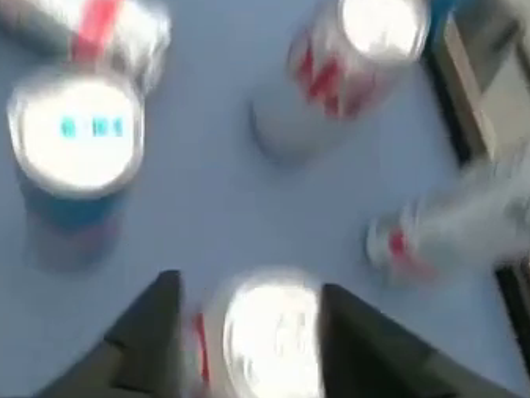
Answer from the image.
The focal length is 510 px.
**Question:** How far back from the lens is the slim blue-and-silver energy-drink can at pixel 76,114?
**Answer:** Roughly 19.5 centimetres.

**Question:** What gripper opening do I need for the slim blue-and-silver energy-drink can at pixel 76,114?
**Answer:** Roughly 4.5 centimetres.

